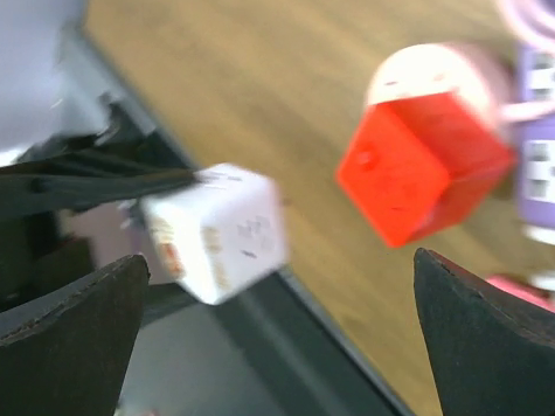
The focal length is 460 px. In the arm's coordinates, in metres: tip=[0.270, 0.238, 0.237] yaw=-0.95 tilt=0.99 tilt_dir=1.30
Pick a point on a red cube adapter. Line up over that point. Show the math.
Red cube adapter: pixel (422, 163)
Where the gripper would land: (453, 208)
Gap right in the picture ≈ -0.008 m
Gap up in the picture ≈ 0.024 m
Picture right, in the arm's axes = (cos(yaw), sin(yaw)) = (cos(-0.95), sin(-0.95)) = (0.582, -0.813)
Picture up, in the arm's axes = (-sin(yaw), cos(yaw)) = (0.813, 0.582)
Move = gap right × picture right + gap up × picture up = -0.008 × (0.582, -0.813) + 0.024 × (0.813, 0.582) = (0.015, 0.020) m
Goal = tip + move = (0.270, 0.238) + (0.015, 0.020) = (0.285, 0.258) m
Length of the move = √(0.015² + 0.020²) = 0.025 m
Already lined up (within 0.02 m)? 0.025 ≥ 0.02, so no
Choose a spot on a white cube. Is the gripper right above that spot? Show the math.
White cube: pixel (216, 230)
Where the gripper would land: (453, 208)
Gap right in the picture ≈ -0.082 m
Gap up in the picture ≈ -0.008 m
Picture right, in the arm's axes = (cos(yaw), sin(yaw)) = (cos(-0.95), sin(-0.95)) = (0.582, -0.813)
Picture up, in the arm's axes = (-sin(yaw), cos(yaw)) = (0.813, 0.582)
Move = gap right × picture right + gap up × picture up = -0.082 × (0.582, -0.813) + (-0.008) × (0.813, 0.582) = (-0.054, 0.062) m
Goal = tip + move = (0.270, 0.238) + (-0.054, 0.062) = (0.216, 0.300) m
Length of the move = √((-0.054)² + 0.062²) = 0.082 m
Lined up (within 0.02 m)? 0.082 ≥ 0.02, so no
